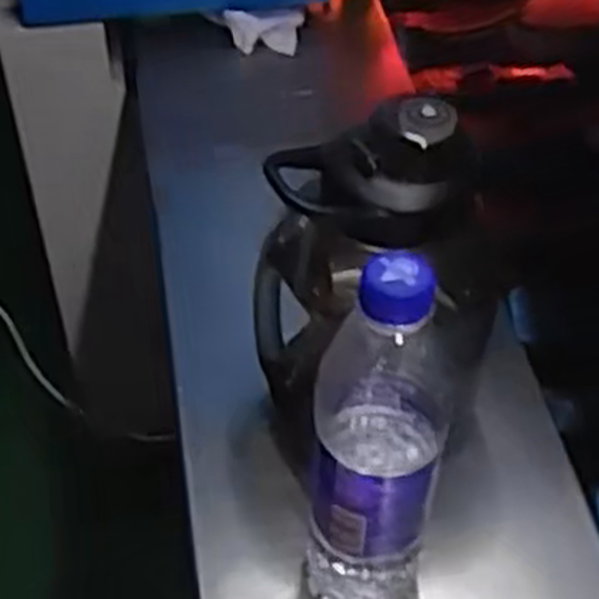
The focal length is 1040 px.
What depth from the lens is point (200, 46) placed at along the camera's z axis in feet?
3.29

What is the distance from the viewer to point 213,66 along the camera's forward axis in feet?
3.27

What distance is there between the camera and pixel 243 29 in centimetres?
98.5

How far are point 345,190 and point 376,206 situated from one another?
0.02 meters

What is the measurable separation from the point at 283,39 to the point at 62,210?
369 mm

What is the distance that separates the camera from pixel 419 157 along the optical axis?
0.52m

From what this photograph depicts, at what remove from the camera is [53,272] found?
4.174 ft

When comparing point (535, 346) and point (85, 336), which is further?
point (85, 336)

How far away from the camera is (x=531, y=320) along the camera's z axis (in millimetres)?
819

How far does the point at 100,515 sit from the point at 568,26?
69.8 centimetres

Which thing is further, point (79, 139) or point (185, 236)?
point (79, 139)

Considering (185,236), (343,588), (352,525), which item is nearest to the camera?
(352,525)

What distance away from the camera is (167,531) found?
1.08 m

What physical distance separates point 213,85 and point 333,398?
58.0 centimetres

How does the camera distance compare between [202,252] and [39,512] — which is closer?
[202,252]

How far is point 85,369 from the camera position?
137.3 centimetres

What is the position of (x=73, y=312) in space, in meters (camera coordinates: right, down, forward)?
(-0.290, 0.018, 1.319)

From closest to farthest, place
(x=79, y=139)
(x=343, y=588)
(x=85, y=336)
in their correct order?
(x=343, y=588) → (x=79, y=139) → (x=85, y=336)

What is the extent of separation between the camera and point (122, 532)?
109.9cm

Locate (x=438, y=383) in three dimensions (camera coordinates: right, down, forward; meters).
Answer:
(0.069, 0.043, 0.520)

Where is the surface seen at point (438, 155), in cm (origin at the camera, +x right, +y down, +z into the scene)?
(6.7, -7.0, 51.5)

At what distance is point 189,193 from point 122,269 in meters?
0.37

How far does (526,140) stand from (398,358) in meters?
0.46
